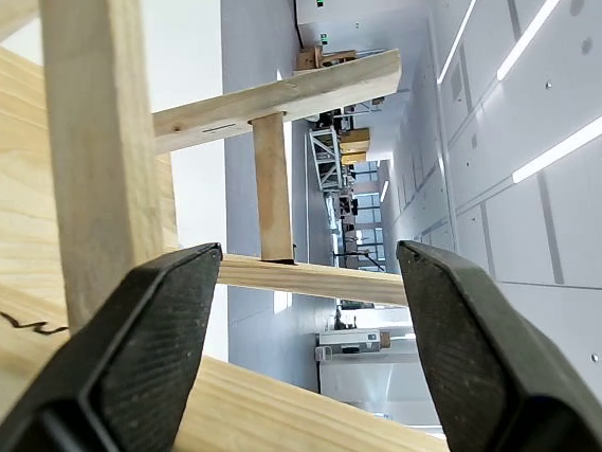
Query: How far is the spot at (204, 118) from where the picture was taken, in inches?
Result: Its depth is about 8.7in.
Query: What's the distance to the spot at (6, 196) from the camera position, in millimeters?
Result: It's 183mm away.
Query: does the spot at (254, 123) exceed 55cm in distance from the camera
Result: no
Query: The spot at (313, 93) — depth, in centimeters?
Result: It's 20.9cm away.
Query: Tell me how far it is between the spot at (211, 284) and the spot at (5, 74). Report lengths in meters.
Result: Straight line: 0.207m.
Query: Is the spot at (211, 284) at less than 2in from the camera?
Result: no
